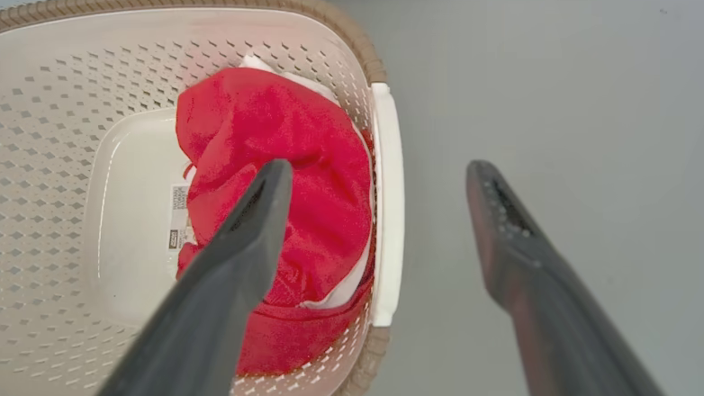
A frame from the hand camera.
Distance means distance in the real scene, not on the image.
Prompt: The point at (647, 126) to the point at (72, 110), how far? Round it.
Response: Best guess: 49 centimetres.

Prompt: How much distance separates the camera from the point at (37, 159)? Round it.
Response: Its depth is about 38 centimetres.

Prompt: Can you tell how far the point at (72, 110) is from the camera? Round it.
Response: About 39 centimetres from the camera.

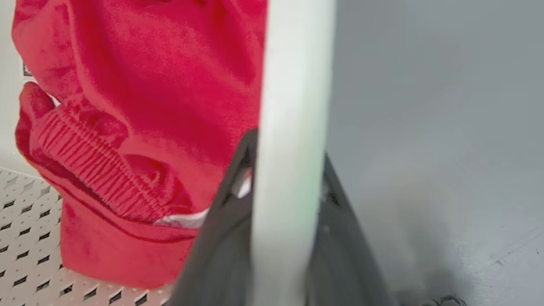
Prompt: The point at (69, 12) to the point at (453, 304), how far? Round it.
Response: Best guess: 42 centimetres.

Prompt: How much distance separates the camera from the point at (453, 304)? Round it.
Response: Its depth is about 44 centimetres.

Prompt: Can you tell how far the point at (427, 205) is from the camera? Round it.
Response: About 44 centimetres from the camera.

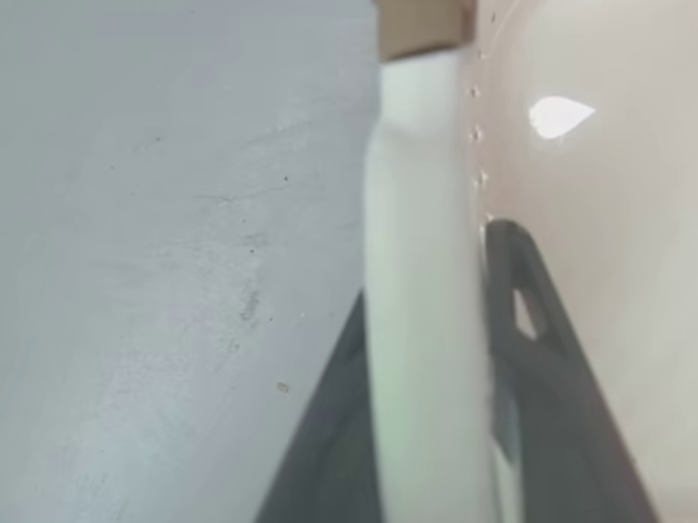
Prompt: The point at (327, 196) to the point at (146, 324), how far? Round it.
Response: Best guess: 14 centimetres.

Prompt: How much distance separates the camera from the point at (32, 223)? Round it.
Response: Its depth is about 49 centimetres.

Prompt: Can you tell how far the point at (171, 48) is from the camera? Round it.
Response: About 46 centimetres from the camera.

